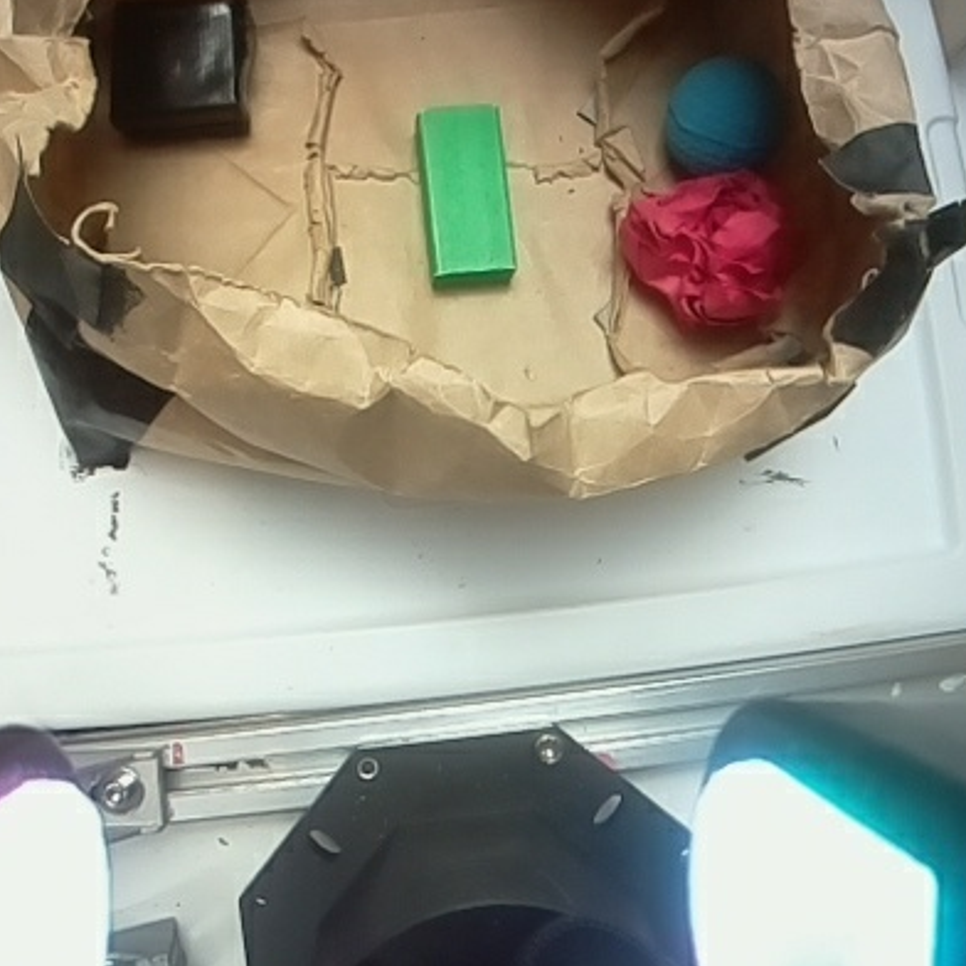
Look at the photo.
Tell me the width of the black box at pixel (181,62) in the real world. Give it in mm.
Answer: 50mm
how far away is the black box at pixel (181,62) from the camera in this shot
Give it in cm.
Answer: 28.2cm
